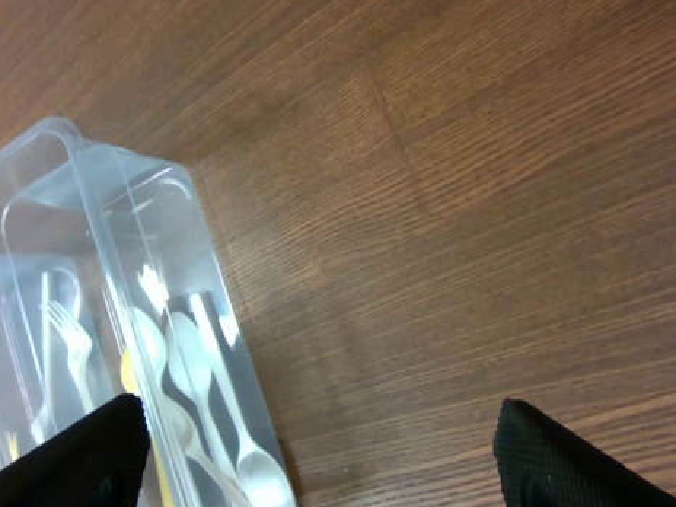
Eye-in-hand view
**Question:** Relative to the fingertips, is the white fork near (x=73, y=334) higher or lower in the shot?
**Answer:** higher

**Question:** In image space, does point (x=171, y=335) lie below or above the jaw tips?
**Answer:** above

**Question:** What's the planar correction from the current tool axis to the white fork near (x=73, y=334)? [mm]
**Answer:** 200 to the left and 149 down

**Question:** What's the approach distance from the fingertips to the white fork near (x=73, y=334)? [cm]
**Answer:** 24.0

